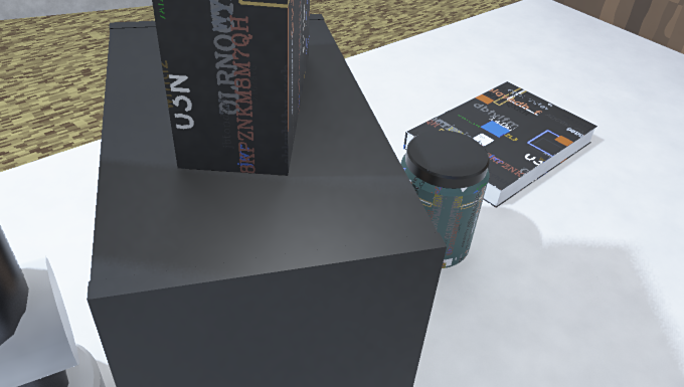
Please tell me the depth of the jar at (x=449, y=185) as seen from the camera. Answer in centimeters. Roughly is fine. Estimated at 56 centimetres.
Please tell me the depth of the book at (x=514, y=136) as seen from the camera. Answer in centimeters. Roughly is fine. It's about 79 centimetres away.
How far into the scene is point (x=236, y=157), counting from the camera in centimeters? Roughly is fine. The depth is 32 centimetres.
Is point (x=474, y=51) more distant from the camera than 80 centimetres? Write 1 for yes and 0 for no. 1
